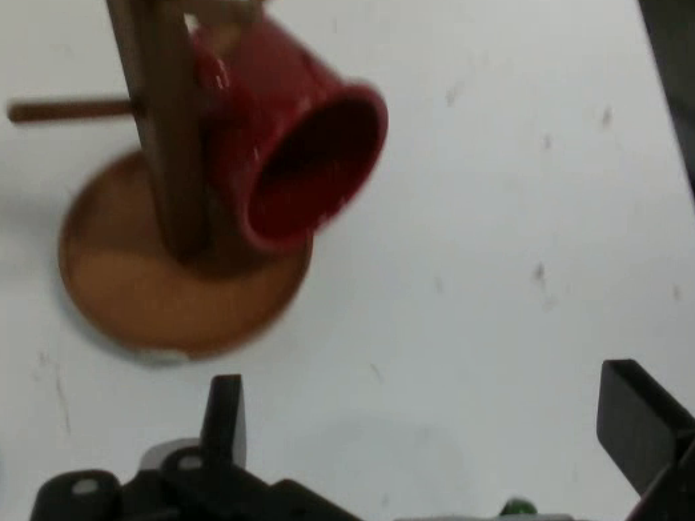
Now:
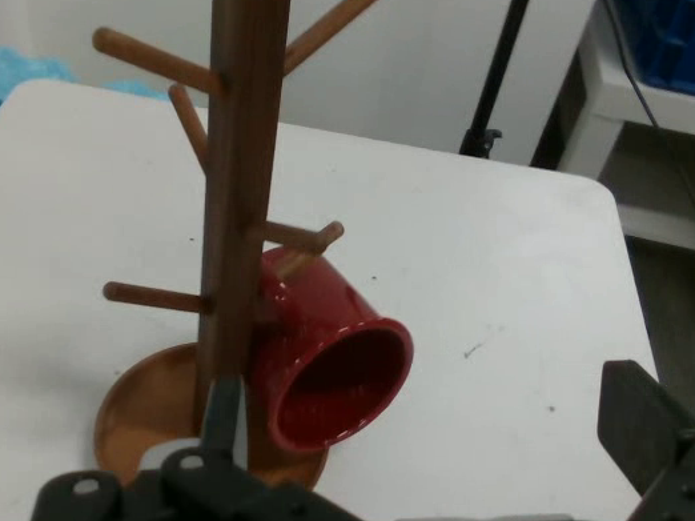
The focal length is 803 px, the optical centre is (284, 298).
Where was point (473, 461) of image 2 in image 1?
[469, 217]
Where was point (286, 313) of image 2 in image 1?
[234, 100]
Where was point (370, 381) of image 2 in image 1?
[346, 155]
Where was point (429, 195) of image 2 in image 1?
out of view
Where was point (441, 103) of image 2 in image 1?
out of view
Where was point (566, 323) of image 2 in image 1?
[557, 38]
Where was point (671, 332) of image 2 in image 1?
[664, 17]
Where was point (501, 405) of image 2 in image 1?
[493, 149]
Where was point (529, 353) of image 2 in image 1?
[519, 83]
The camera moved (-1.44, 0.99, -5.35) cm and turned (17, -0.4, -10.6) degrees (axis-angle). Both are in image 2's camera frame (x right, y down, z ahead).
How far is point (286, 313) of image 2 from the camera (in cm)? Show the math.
In image 1: (234, 100)
Lens distortion: small
With the camera's turn undone = (234, 100) rotated by (-17, 0.4, 10.6) degrees = (255, 336)
Disparity in x = 255 − 286 = -31 px
Pixels from centre = 255 − 284 = -29 px
Depth = (focal length × move right − pixels from centre × move ahead) / disparity = (803 × (-1.44) − (-29) × (-5.35)) / (-31) = (-1156.32 − 155.15) / (-31) = -1311.47 / (-31) = 42.3 cm
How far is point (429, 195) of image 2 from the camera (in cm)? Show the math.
In image 1: out of view, so can't triangulate
Depth ≈ 73.8 cm
